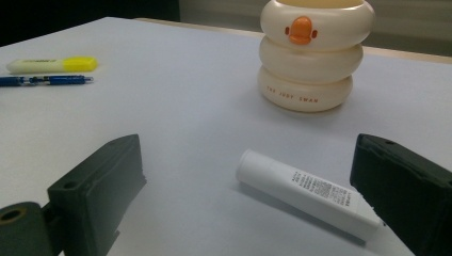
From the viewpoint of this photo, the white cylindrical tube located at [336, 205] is 5 inches away.
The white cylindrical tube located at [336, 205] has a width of 1 inch.
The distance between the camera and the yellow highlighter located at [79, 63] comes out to 13 inches.
